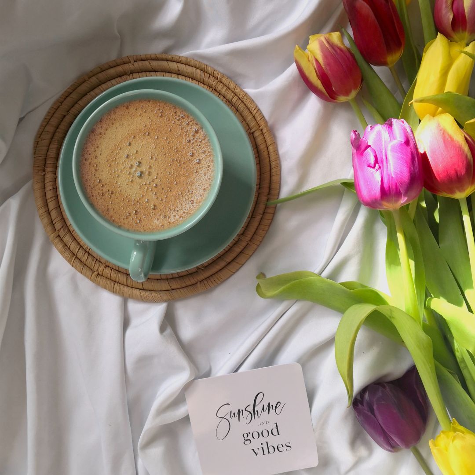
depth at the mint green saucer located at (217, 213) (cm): 55.1
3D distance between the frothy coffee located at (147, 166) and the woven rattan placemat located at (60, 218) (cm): 9.7
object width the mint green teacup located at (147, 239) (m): 0.101
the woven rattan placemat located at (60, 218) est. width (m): 0.193
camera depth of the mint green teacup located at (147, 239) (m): 0.496
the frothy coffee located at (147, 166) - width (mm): 93
